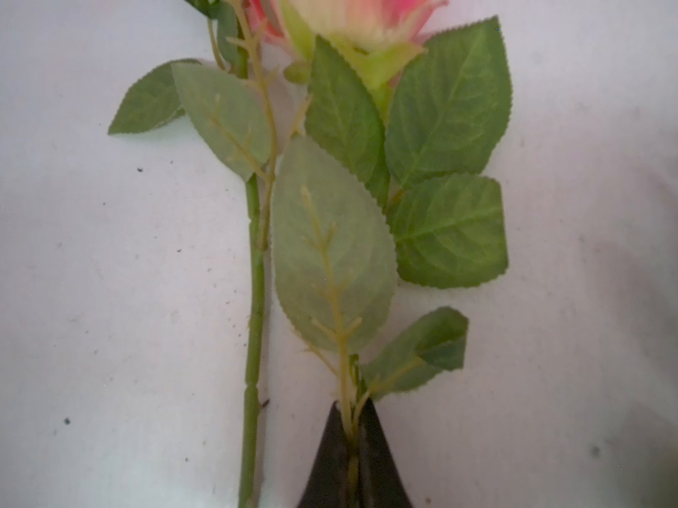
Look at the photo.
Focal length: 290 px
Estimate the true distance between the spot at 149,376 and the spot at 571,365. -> 0.150 m.
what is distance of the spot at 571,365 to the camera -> 0.088 m.
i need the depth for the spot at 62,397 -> 0.118 m.
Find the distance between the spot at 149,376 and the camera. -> 0.113 m.
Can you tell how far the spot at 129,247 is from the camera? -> 0.122 m.
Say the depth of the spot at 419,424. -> 0.094 m.
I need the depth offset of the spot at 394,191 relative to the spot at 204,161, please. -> -0.026 m.
